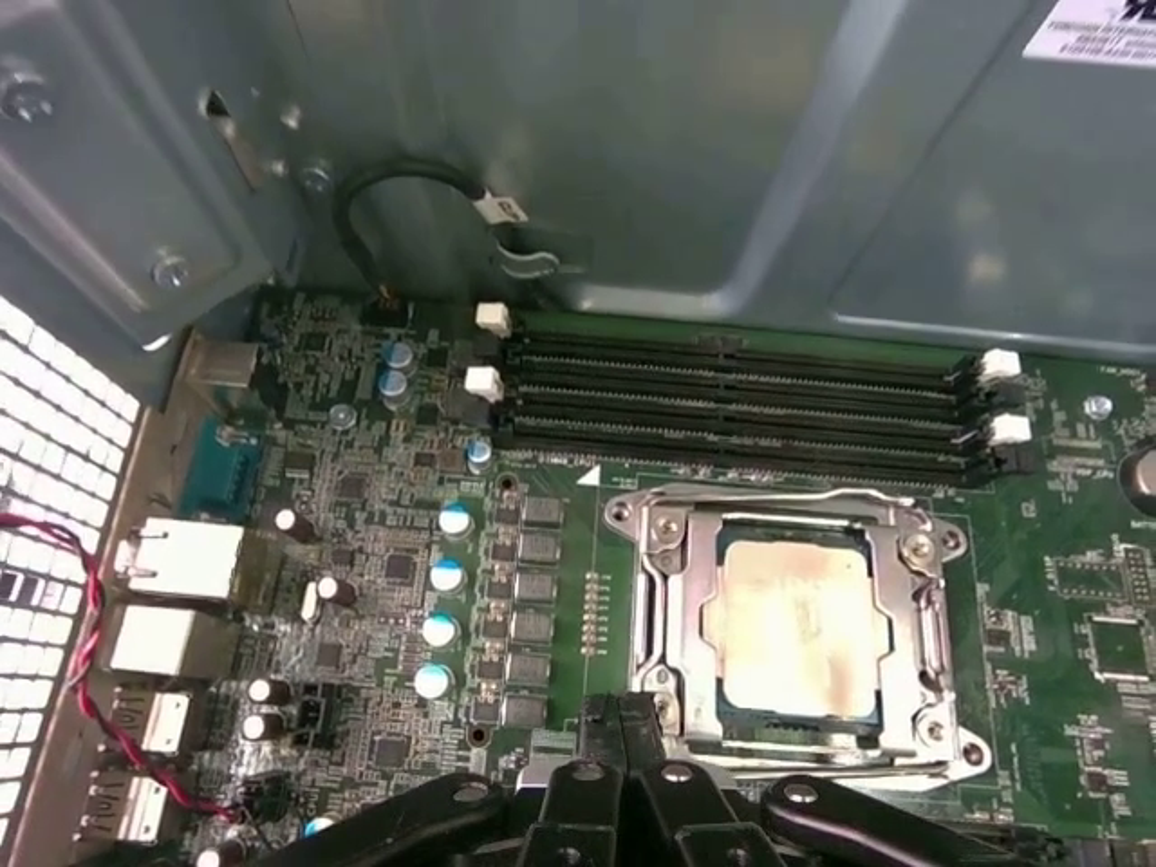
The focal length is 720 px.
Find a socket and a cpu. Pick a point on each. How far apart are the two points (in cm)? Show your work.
Socket: pixel (672, 598), depth: about 18.6 cm
Cpu: pixel (795, 624), depth: about 18.3 cm
Offset in the image plane: about 3.2 cm
Depth offset = 18.6 - 18.3 = 0.3 cm
Straight-line distance = sqrt(offset in the image plane^2 + depth offset^2) = sqrt(3.2^2 + 0.3^2) = 3.2 cm
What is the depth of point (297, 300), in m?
0.218
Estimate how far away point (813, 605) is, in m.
0.185
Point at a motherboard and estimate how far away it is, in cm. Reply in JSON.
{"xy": [363, 598], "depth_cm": 18.8}
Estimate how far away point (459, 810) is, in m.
0.100
